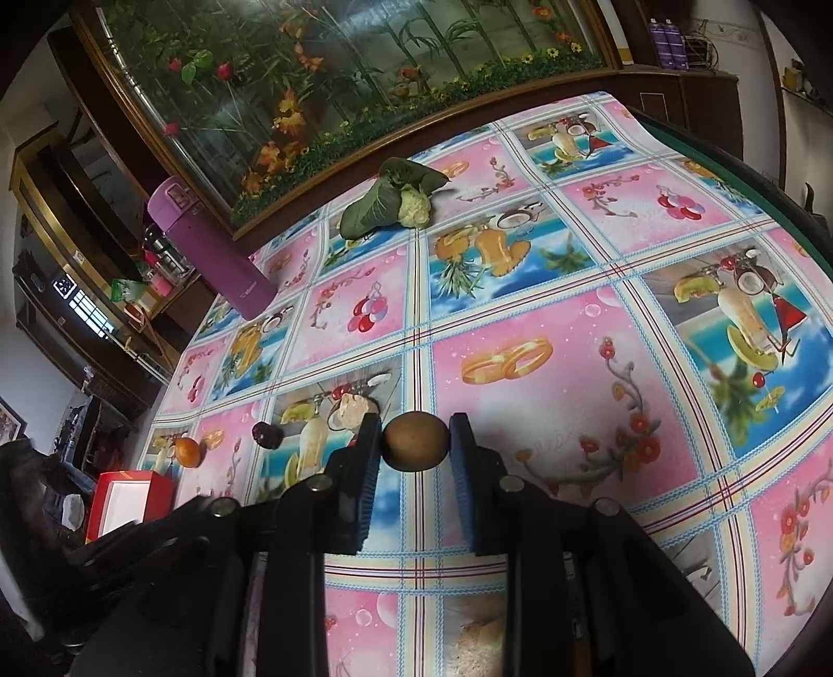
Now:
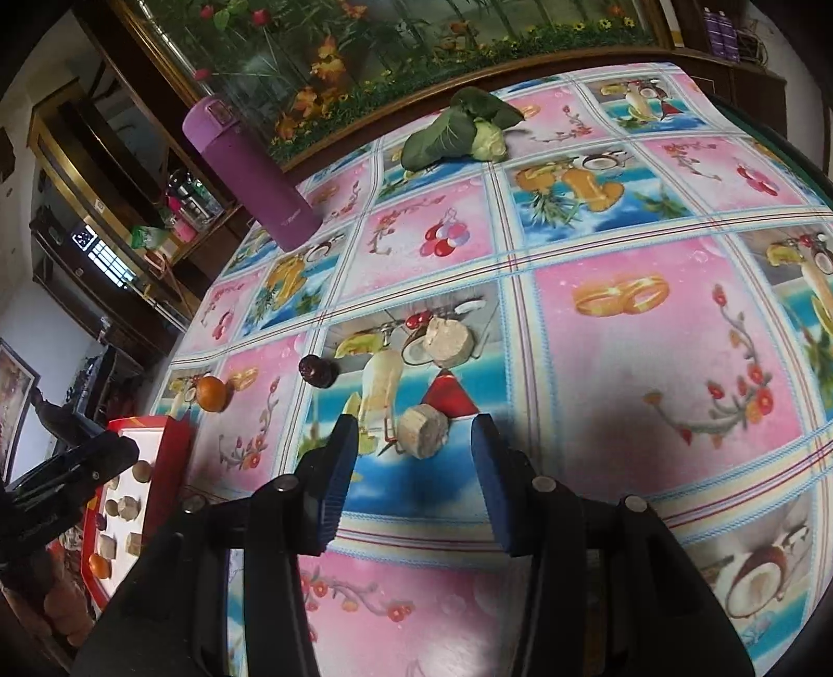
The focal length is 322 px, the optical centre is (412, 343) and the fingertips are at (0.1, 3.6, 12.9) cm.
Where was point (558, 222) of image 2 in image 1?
[462, 292]
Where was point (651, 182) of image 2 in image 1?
[560, 234]
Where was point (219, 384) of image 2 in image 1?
[194, 444]
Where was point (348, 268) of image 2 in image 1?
[294, 341]
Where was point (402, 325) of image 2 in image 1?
[328, 396]
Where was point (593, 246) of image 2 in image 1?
[488, 314]
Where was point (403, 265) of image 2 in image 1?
[334, 340]
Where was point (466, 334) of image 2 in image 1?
[367, 407]
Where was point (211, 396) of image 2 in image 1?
[187, 455]
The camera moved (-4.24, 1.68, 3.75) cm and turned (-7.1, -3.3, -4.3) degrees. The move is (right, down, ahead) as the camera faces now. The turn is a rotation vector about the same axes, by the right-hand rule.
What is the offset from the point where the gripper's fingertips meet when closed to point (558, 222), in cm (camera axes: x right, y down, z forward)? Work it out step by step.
Match in image 1: (462, 292)
Lens distortion: too large to triangulate
Depth by eye ≈ 18.4 cm
Right of the camera ≈ 9.6 cm
Down from the camera ≈ -7.9 cm
From the fingertips = (right, down, depth) − fingertips = (9.6, -7.9, 18.4) − (0.1, 3.6, 12.9) = (9.5, -11.5, 5.5) cm
Would closing now pinch that exact spot? no
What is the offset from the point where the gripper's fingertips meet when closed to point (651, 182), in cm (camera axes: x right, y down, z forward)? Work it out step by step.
Match in image 1: (560, 234)
Lens distortion: too large to triangulate
Depth by eye ≈ 16.5 cm
Right of the camera ≈ 17.6 cm
Down from the camera ≈ -11.9 cm
From the fingertips = (right, down, depth) − fingertips = (17.6, -11.9, 16.5) − (0.1, 3.6, 12.9) = (17.5, -15.5, 3.6) cm
Would closing now pinch that exact spot? no
